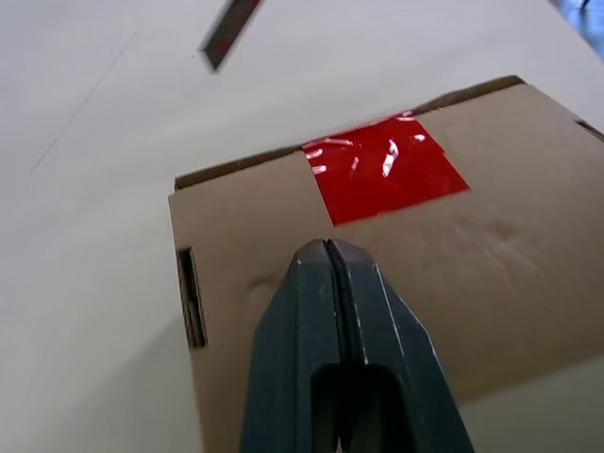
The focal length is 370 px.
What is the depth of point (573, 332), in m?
0.084
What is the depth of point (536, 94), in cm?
13.5
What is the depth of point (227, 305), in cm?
9.9
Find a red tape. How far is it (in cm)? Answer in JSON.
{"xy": [386, 176], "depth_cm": 12.1}
